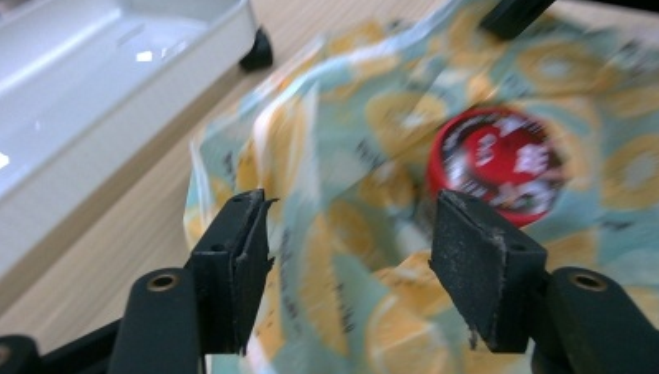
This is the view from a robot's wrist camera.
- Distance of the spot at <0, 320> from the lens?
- Approximately 0.216 m
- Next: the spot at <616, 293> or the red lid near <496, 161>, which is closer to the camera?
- The spot at <616, 293>
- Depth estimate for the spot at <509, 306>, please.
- Approximately 0.073 m
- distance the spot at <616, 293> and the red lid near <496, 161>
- Approximately 0.104 m
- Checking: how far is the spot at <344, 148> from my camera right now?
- Approximately 0.183 m
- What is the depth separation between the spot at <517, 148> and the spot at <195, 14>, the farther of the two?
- Approximately 0.159 m
